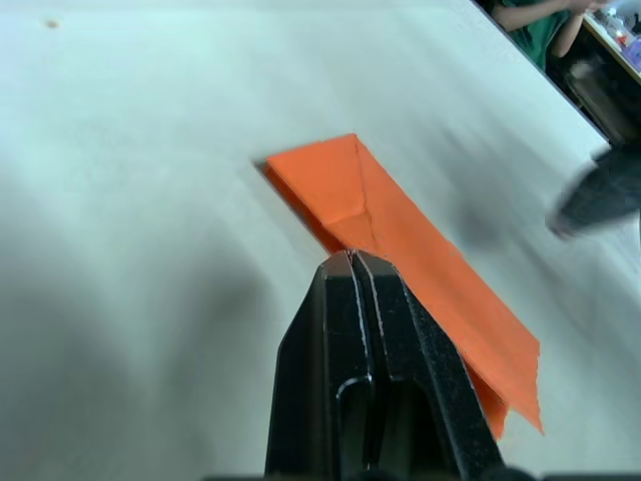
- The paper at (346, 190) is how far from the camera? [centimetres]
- Approx. 16.1 centimeters.
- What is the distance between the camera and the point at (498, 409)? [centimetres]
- Approx. 14.3 centimeters.
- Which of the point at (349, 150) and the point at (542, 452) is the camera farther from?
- The point at (349, 150).
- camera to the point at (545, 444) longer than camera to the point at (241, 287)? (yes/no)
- Yes.
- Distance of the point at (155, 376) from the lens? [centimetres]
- Approx. 9.1 centimeters.
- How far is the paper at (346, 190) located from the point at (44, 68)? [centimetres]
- Approx. 10.9 centimeters.
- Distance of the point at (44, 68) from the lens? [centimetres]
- Approx. 12.1 centimeters.
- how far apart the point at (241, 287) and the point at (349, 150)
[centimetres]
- Approx. 9.0 centimeters.
